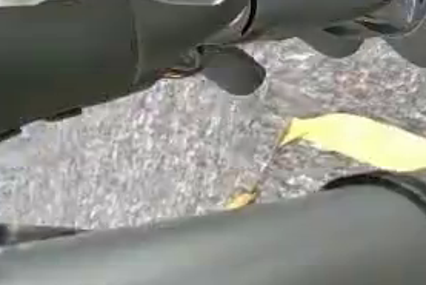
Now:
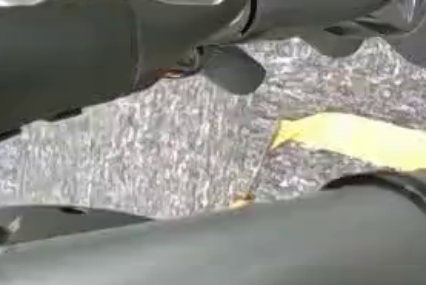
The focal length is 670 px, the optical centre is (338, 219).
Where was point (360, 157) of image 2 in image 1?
[368, 161]
